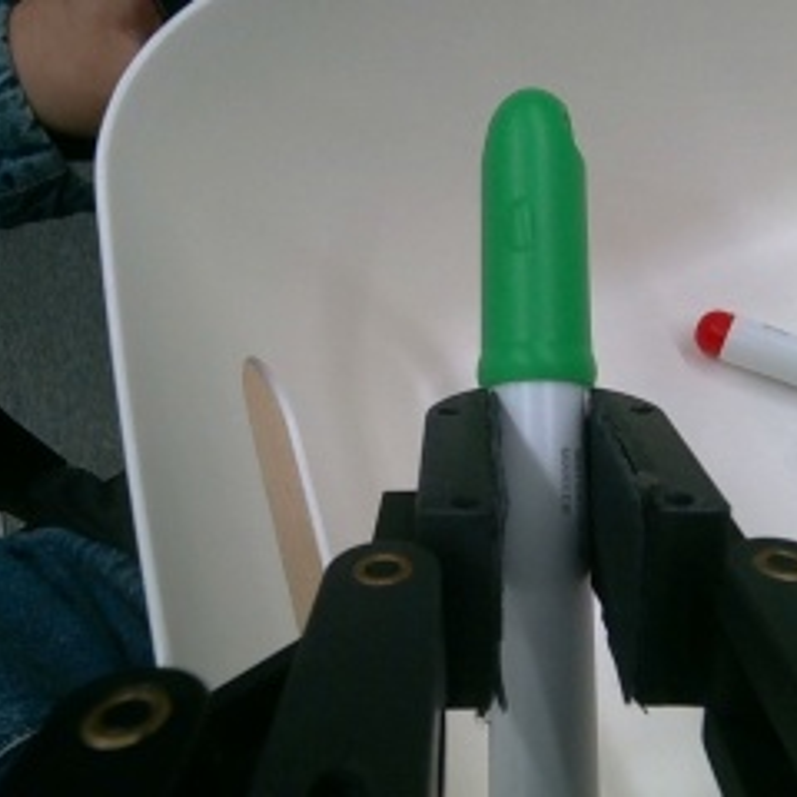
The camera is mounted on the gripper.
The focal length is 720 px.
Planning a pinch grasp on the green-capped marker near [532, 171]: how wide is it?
It measures about 1.5 centimeters.
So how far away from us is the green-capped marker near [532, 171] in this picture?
Close to 10.4 centimeters.
